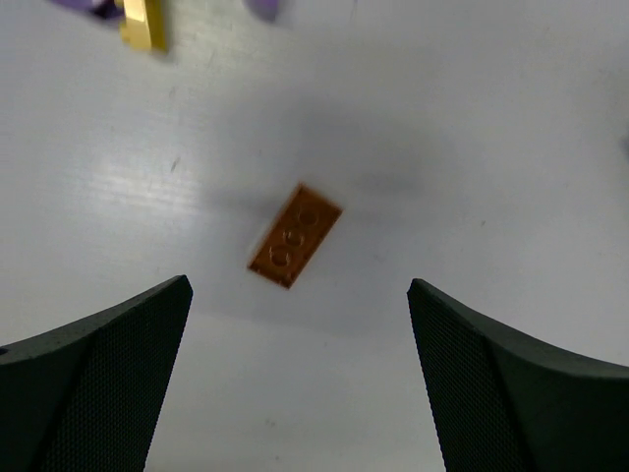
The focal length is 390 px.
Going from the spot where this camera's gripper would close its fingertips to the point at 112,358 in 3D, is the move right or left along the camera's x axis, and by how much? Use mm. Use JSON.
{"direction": "left", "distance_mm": 43}

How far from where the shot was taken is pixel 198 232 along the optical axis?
0.796 feet

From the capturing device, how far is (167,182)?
0.229 metres

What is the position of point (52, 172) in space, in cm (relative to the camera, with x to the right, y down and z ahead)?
(-14.9, -3.8, 21.8)

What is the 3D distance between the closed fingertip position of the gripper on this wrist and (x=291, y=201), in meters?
0.096

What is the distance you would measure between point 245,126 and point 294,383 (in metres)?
0.193

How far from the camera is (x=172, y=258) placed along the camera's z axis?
246mm

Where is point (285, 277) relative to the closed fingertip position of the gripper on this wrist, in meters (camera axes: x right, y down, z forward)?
(-0.012, 0.008, 0.104)

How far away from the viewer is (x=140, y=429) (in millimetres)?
108

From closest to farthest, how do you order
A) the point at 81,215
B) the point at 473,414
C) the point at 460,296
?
the point at 473,414 → the point at 81,215 → the point at 460,296

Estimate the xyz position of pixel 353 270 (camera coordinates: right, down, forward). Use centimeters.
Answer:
(2.8, 2.2, 26.8)

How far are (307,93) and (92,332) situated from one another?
17.7 cm

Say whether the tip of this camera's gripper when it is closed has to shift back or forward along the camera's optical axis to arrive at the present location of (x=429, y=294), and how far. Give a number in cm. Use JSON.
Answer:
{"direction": "back", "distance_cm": 2.4}

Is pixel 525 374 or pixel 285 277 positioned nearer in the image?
pixel 525 374

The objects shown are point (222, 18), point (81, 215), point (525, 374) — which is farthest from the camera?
point (81, 215)

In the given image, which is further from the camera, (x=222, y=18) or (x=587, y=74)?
(x=587, y=74)

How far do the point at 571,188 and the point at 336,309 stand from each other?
0.187 m

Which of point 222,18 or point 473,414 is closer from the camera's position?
point 473,414

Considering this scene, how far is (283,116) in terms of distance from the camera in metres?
0.225

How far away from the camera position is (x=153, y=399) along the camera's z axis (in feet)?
0.387

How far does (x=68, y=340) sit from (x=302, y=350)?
0.709ft

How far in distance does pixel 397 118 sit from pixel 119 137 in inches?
6.43

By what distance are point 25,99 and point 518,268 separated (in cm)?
33.4

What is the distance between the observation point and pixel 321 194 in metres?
0.245

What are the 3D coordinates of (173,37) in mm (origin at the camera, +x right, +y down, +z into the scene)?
(-75, -107, 203)

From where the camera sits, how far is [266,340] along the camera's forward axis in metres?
0.278

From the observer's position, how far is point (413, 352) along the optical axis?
11.87 inches
